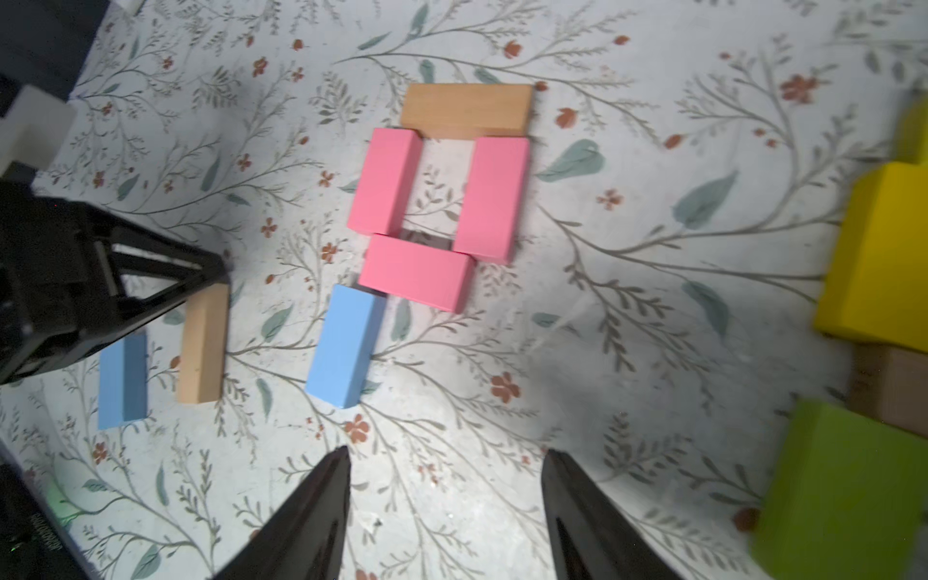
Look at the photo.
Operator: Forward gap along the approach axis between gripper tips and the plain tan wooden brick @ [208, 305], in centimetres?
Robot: 12.9
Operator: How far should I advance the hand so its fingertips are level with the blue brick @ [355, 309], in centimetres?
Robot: 9.5
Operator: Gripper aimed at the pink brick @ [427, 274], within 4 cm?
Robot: yes
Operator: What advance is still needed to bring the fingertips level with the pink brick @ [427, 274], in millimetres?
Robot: 94
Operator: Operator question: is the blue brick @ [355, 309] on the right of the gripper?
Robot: no
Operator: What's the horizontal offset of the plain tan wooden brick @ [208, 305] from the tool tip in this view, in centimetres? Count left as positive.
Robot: 16.7
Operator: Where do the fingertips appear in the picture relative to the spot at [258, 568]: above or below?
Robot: above
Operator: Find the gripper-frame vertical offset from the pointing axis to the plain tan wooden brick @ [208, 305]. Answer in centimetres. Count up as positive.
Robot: -2.3
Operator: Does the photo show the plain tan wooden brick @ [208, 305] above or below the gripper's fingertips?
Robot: above
